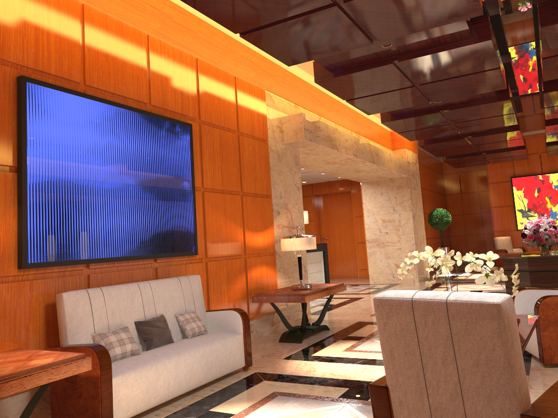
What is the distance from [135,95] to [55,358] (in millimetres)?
2712

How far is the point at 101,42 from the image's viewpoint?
4437 mm

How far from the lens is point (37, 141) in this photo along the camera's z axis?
3707 mm

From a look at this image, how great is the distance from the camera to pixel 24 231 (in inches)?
139

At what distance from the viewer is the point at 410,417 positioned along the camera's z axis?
1934 millimetres

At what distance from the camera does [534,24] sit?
7.14m

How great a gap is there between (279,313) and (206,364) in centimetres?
204

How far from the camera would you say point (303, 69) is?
8.38 meters

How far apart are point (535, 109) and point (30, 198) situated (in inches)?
479

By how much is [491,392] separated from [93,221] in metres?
3.36

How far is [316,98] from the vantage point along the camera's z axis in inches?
345

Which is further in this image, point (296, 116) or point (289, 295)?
point (296, 116)

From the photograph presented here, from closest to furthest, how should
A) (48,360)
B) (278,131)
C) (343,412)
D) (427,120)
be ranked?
(48,360)
(343,412)
(278,131)
(427,120)

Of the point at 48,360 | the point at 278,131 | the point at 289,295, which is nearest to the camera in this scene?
the point at 48,360

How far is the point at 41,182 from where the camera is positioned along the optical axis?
3698mm

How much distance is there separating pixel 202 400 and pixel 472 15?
14.1 feet

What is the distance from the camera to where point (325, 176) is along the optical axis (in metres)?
13.0

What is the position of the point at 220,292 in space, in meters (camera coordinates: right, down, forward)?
(-0.68, 1.19, 5.58)

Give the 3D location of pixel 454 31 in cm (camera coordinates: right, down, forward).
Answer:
(192, -173, 530)

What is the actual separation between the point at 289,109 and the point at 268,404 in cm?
507

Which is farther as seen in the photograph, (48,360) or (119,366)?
(119,366)

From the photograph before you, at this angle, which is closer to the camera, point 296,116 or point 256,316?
point 256,316

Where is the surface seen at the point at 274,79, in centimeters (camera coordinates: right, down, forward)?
(-7, -170, 741)
